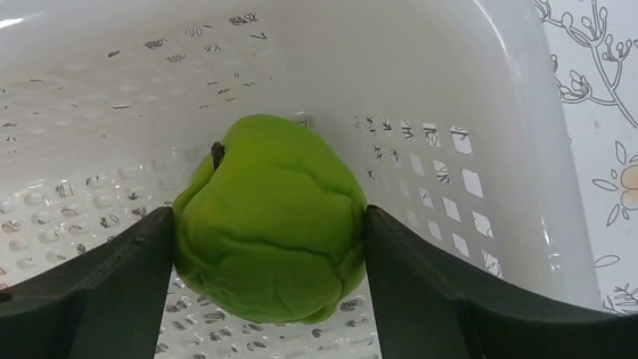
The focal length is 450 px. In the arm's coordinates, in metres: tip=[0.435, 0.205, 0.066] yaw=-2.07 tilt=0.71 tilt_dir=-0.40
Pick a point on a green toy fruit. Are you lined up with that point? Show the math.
Green toy fruit: at (269, 212)
Where the gripper would land, going straight down: (269, 218)
Offset right in the picture ≈ 0.003 m
Offset up in the picture ≈ 0.009 m
Picture right, in the arm's axes = (cos(yaw), sin(yaw)) = (cos(-2.07), sin(-2.07)) = (-0.479, -0.878)
Picture up, in the arm's axes = (-sin(yaw), cos(yaw)) = (0.878, -0.479)
Move = offset right × picture right + offset up × picture up = 0.003 × (-0.479, -0.878) + 0.009 × (0.878, -0.479) = (0.006, -0.007) m
New position = tip + move = (0.435, 0.205) + (0.006, -0.007) = (0.441, 0.198) m
Distance to move = √(0.006² + (-0.007)²) = 0.009 m
Lined up (within 0.02 m)? 0.009 < 0.02, so yes
